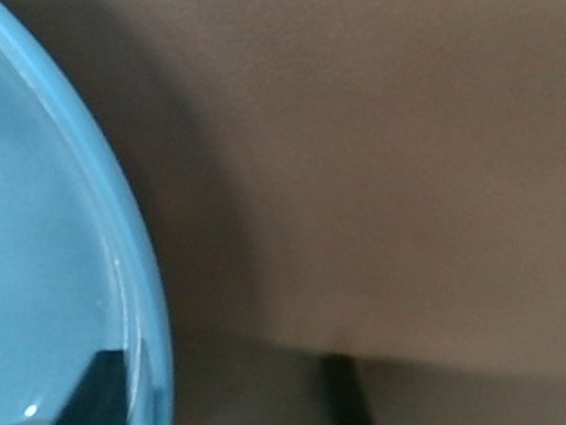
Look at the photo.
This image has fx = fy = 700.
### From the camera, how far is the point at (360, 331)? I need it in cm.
15.4 centimetres

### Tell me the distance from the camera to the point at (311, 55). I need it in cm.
13.3 centimetres

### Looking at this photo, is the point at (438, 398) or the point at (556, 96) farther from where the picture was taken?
The point at (438, 398)

